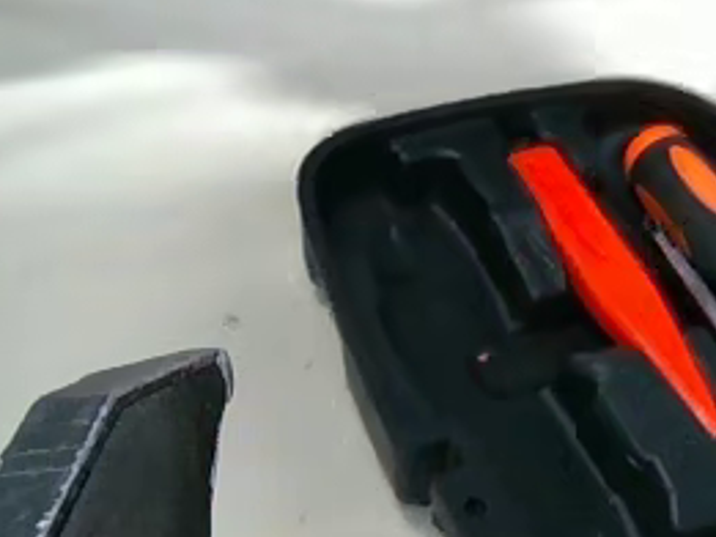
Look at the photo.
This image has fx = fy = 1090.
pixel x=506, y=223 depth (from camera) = 29.9cm.
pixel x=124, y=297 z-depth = 29.7cm.
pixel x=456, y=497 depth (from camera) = 23.9cm.
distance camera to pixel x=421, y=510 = 25.5cm.
